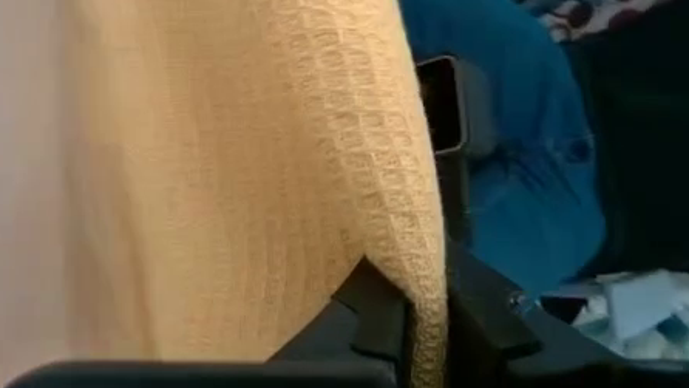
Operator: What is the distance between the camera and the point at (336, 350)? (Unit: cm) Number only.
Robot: 6.1
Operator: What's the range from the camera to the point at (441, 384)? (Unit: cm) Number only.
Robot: 8.0
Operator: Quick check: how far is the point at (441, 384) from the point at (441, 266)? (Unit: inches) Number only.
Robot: 0.7
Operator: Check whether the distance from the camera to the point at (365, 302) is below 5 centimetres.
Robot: Nope.
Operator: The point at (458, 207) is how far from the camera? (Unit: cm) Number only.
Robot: 24.1
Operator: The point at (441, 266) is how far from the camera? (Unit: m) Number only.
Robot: 0.083
